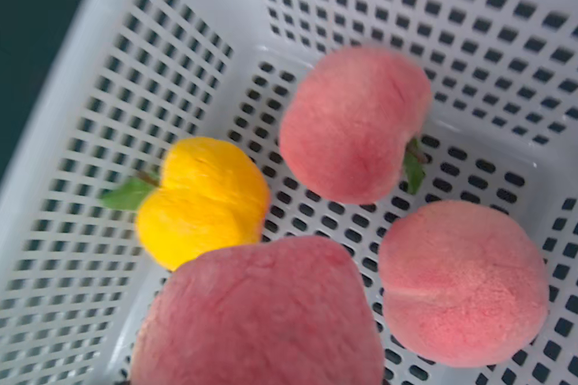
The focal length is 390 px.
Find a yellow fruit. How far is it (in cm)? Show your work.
Pixel: (204, 212)
Edge pixels: (137, 218), (263, 176)
Span in the image = sqrt((263 - 137)**2 + (218 - 176)**2) = 133 px
True span ~ 6.8 cm
Distance from the camera = focal length * true span / span in the image = 390 * 6.8 / 133 = 19.9 cm
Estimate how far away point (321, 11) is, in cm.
21.2
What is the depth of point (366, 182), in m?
0.183
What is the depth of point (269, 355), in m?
0.078
